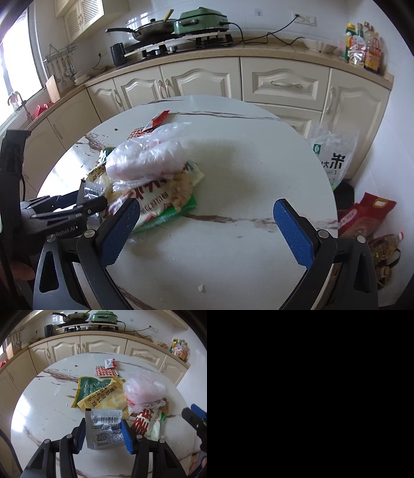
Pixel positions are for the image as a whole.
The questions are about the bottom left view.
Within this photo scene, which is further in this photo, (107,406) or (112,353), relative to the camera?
(112,353)

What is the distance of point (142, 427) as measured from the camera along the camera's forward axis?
0.105 m

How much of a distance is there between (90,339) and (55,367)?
514 millimetres

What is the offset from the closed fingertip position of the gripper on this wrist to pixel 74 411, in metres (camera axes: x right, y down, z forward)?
(-0.050, -0.015, 0.003)

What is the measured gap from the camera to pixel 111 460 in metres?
0.090

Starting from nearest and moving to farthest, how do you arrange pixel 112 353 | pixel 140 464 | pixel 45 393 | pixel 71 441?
pixel 140 464 < pixel 71 441 < pixel 45 393 < pixel 112 353

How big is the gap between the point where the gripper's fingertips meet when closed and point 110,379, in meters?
0.098

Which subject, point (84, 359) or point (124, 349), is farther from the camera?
point (124, 349)

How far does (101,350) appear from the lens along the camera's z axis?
24.04 inches

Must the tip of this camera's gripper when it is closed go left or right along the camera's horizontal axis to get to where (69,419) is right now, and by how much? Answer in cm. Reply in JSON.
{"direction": "left", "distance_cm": 5.6}

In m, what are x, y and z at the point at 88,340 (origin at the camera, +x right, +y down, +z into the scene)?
(-0.131, -0.509, 0.544)

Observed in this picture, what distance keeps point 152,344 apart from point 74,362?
654 mm

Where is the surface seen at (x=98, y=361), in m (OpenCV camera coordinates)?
(-0.017, -0.132, 0.253)

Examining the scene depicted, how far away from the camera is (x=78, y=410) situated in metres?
0.136

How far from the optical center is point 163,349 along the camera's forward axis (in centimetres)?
45.9

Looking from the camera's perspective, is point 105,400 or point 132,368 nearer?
point 105,400

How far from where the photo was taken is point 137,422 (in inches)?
4.38

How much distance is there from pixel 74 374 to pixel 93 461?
0.656ft

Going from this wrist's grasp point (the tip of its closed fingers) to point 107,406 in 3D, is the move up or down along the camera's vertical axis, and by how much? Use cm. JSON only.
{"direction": "up", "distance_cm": 2.5}

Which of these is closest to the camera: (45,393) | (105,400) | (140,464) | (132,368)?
(140,464)

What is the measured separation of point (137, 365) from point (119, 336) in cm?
42.9

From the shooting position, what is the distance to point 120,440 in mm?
103

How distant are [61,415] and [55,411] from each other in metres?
0.017

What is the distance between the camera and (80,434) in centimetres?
8.2

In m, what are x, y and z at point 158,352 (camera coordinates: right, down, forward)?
(0.501, -0.428, 0.506)

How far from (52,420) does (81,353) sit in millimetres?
294

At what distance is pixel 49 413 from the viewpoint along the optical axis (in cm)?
12.4
